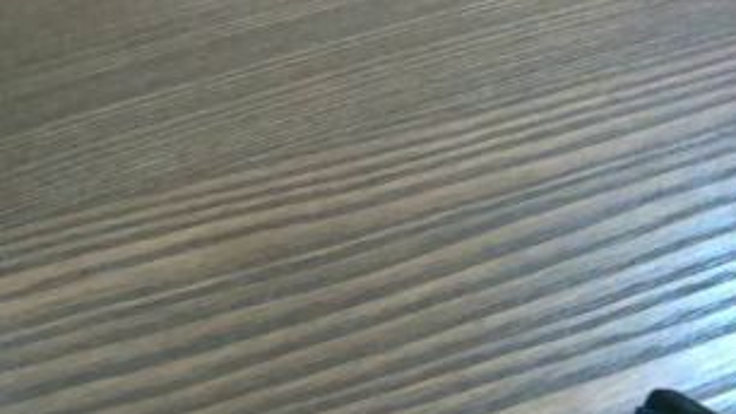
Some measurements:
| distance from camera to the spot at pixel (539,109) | 29 cm |
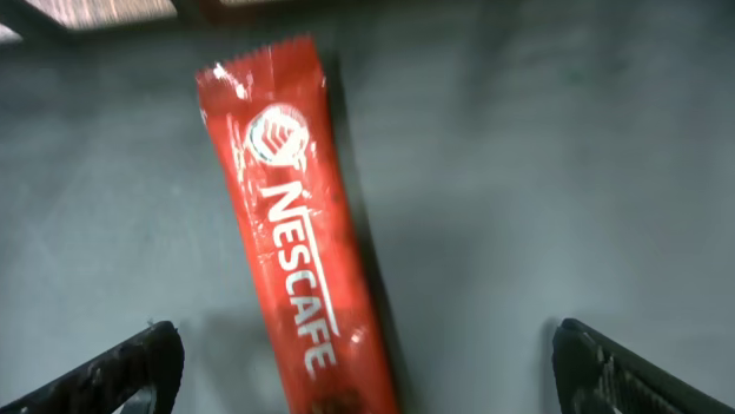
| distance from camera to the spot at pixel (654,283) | 10 cm |
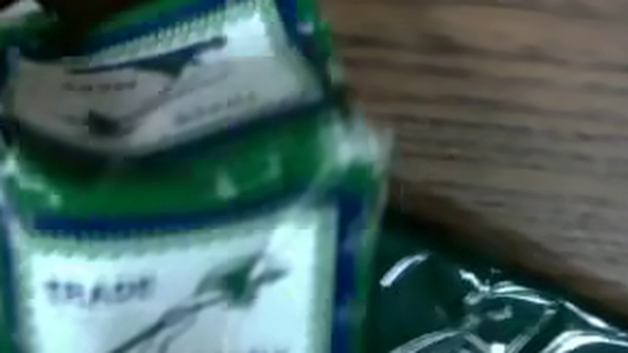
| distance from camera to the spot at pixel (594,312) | 10 cm |
